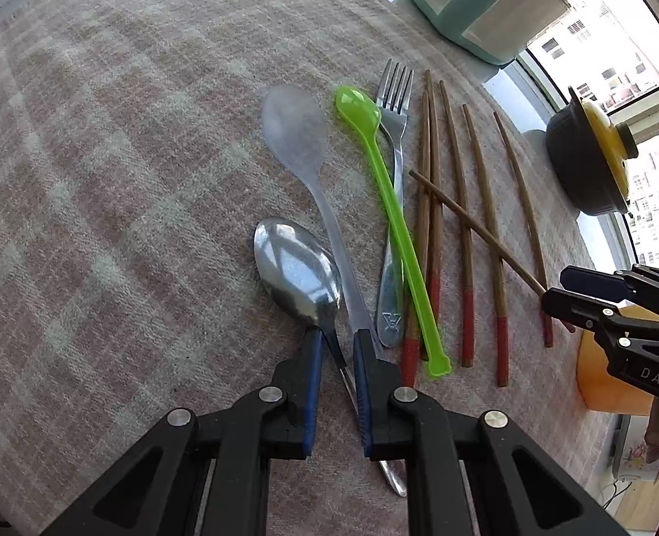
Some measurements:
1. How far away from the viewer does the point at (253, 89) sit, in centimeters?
13.7 centimeters
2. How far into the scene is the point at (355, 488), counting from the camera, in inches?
4.7 inches
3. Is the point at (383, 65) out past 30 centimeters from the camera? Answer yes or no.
no
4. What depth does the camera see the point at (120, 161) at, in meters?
0.105 meters
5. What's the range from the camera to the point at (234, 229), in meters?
0.122 meters
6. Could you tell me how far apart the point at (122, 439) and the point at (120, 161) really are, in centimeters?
12.2 centimeters
